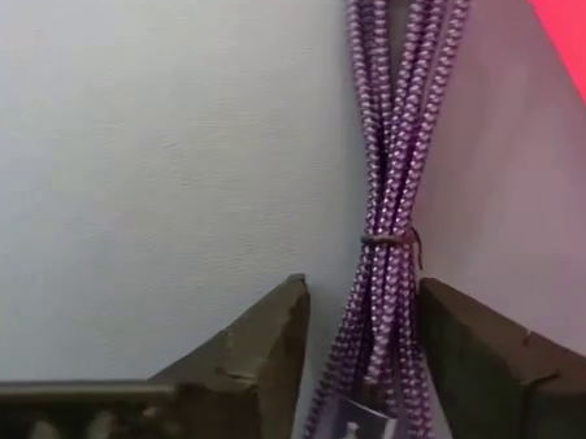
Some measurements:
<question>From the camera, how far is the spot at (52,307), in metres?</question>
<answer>0.112</answer>
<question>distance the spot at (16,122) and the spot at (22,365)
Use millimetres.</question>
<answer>63</answer>
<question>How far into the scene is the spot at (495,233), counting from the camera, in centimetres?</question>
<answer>11.8</answer>
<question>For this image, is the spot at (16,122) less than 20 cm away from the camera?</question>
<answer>Yes</answer>
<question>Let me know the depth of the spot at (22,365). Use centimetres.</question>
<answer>11.1</answer>
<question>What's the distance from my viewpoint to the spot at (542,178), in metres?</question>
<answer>0.119</answer>
